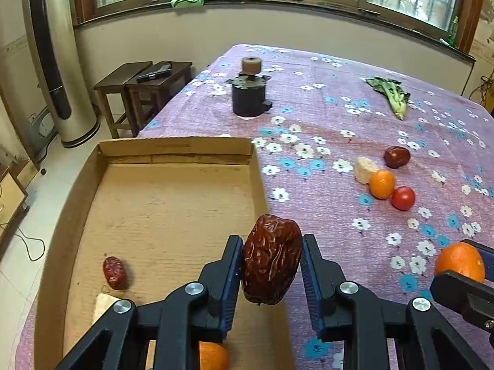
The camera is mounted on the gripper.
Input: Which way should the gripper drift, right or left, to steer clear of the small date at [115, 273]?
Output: Right.
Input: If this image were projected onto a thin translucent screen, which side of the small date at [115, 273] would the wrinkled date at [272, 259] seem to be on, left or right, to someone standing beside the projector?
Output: Right.
